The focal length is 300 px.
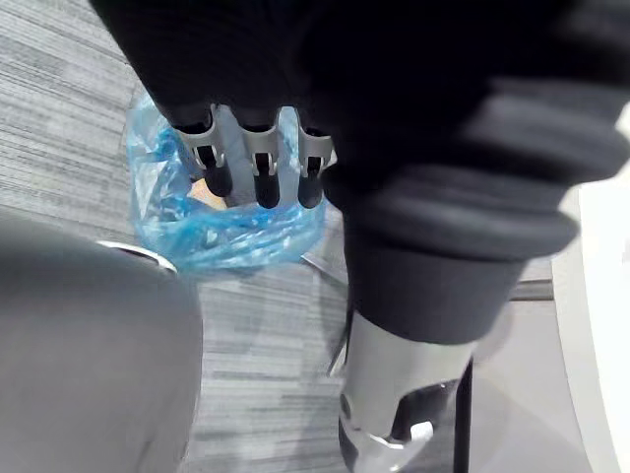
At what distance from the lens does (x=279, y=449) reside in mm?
647

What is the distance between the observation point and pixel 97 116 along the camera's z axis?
524 mm

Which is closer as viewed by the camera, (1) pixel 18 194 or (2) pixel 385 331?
(2) pixel 385 331

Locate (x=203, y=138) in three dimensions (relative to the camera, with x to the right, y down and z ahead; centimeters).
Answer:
(-5.6, -5.0, 13.8)

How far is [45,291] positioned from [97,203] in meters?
0.460

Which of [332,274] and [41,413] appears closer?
[41,413]

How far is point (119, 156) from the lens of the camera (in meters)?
0.535

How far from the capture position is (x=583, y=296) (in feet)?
0.681

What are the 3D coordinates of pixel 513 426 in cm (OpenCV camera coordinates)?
(55.7, 53.0, 87.1)

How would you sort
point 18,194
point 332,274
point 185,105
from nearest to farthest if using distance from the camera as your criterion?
point 185,105, point 18,194, point 332,274

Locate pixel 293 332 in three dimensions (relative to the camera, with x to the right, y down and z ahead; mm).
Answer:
(-70, 202, 691)

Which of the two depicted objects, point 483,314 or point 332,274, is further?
point 332,274

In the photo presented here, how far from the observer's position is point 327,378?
72.4 cm

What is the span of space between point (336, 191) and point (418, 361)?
4.2 cm

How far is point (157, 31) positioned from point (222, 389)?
652mm

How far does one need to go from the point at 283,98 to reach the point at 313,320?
0.681 metres

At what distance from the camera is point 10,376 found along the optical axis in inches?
4.63

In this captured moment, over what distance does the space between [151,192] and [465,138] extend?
0.338 meters

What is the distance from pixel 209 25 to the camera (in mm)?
60

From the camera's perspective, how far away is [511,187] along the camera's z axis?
1.94 inches

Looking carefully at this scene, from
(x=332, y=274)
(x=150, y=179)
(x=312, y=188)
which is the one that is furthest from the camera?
(x=332, y=274)

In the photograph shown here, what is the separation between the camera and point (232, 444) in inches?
23.50

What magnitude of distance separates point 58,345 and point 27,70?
23.67 inches
